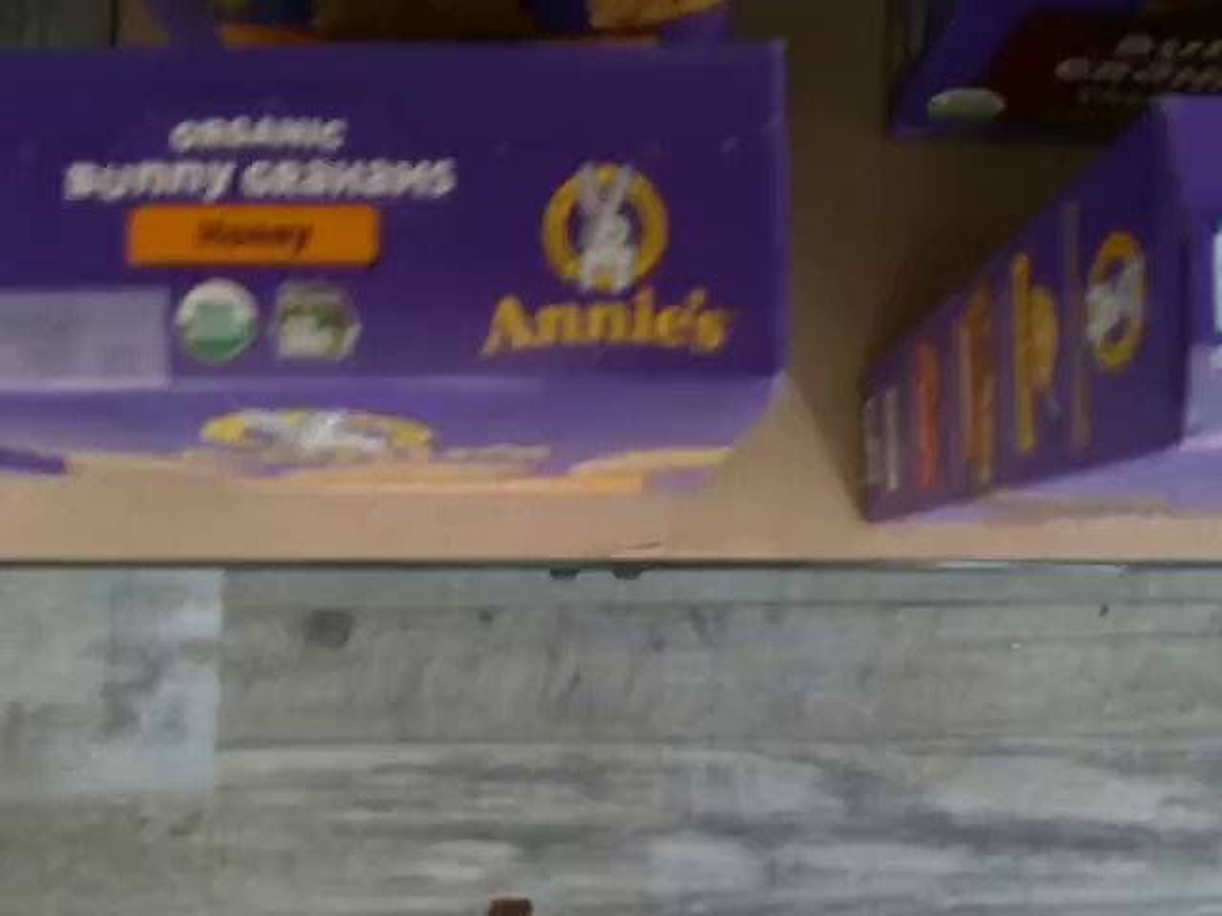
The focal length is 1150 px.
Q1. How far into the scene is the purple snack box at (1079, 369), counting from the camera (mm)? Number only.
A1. 181

